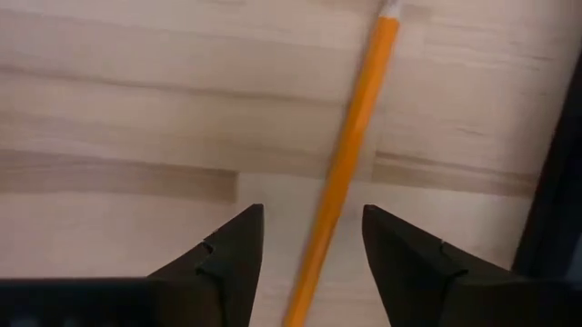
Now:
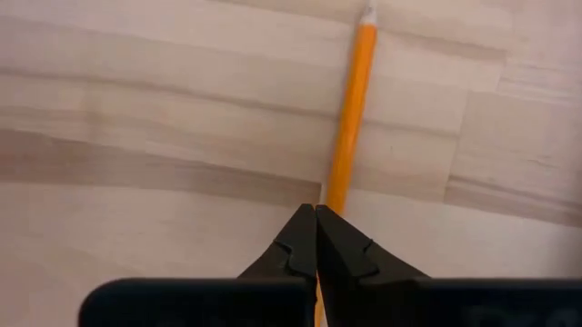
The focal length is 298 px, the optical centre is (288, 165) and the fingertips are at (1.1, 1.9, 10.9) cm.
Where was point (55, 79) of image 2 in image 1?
out of view
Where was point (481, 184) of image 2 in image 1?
[408, 159]
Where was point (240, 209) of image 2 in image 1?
[160, 206]
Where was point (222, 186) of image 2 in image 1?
[140, 183]
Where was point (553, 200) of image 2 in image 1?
[482, 170]
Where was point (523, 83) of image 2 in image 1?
[449, 44]
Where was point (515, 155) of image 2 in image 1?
[443, 126]
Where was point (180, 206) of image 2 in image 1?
[99, 208]
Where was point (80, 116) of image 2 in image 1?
out of view
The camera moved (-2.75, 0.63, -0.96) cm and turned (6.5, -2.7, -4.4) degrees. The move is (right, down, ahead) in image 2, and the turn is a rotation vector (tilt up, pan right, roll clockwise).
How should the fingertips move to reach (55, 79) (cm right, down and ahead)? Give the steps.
In image 1: out of view, so can't triangulate
Depth by eye: about 12.5 cm
Right of the camera: about -9.9 cm
Down from the camera: about -3.7 cm
Offset = (right, down, depth) - fingertips = (-9.9, -3.7, 12.5) - (1.1, 1.9, 10.9) = (-11.0, -5.6, 1.6) cm
If I closed now, would that point be between the fingertips? no
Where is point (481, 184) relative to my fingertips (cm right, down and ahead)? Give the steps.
In image 1: (408, 159)
Lens distortion: small
Corrected for the turn = (408, 159) rotated by (-6.5, 2.7, 4.4) degrees = (424, 203)
Disparity in x = 424 - 481 = -57 px
Pixels from centre = 424 - 288 = 136 px
Depth = (focal length * move right - pixels from centre * move ahead) / disparity = (298 * (-2.75) - 136 * (-0.96)) / (-57) = (-819.5 - (-130.56)) / (-57) = -688.94 / (-57) = 12.1 cm
Right of the camera = (x - centre x) * depth / focal length = (481 - 288) * 12.1 / 298 = 7.8 cm
Down from the camera = (y - centre y) * depth / focal length = (184 - 165) * 12.1 / 298 = 0.8 cm
Offset = (right, down, depth) - fingertips = (7.8, 0.8, 12.1) - (1.1, 1.9, 10.9) = (6.7, -1.1, 1.2) cm
If I closed now, would that point be between the fingertips? no
